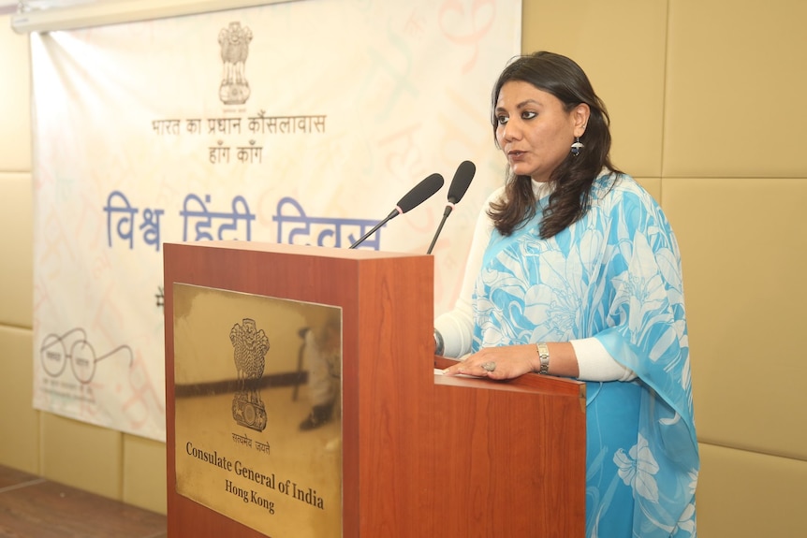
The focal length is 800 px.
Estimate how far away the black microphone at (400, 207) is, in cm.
158.2
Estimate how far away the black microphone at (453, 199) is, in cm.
164.8
